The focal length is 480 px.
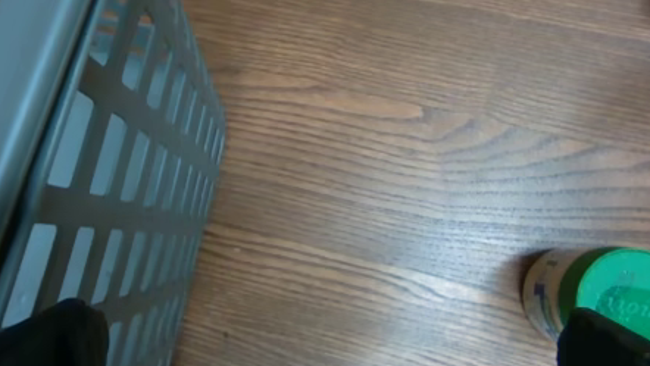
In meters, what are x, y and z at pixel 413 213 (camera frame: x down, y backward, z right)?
(0.022, -0.353, 0.065)

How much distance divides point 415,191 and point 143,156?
221 millimetres

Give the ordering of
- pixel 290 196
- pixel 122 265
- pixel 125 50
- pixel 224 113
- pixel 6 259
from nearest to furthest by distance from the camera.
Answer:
pixel 6 259 → pixel 125 50 → pixel 122 265 → pixel 224 113 → pixel 290 196

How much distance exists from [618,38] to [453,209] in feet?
0.622

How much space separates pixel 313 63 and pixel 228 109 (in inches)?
2.98

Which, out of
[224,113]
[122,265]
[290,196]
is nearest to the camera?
[122,265]

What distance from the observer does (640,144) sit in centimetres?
35.3

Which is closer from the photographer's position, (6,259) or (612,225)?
(6,259)

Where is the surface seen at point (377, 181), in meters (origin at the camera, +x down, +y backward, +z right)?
(-0.001, -0.358, 0.039)

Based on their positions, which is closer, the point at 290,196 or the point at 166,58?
the point at 166,58

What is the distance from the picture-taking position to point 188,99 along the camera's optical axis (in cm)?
23.3

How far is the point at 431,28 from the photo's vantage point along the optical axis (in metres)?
0.374

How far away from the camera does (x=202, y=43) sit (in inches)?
14.99

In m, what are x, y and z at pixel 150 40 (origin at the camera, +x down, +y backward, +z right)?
(-0.050, -0.166, -0.061)

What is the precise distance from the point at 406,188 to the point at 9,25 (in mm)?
298

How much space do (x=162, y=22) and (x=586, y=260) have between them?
0.825 ft

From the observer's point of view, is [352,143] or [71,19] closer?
[71,19]

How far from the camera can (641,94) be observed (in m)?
0.358

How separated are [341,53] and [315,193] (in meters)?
0.113

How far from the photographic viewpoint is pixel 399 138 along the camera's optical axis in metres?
0.362

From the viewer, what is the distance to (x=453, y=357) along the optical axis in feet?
1.111

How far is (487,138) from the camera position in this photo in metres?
0.359

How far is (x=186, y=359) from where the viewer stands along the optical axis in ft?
1.135
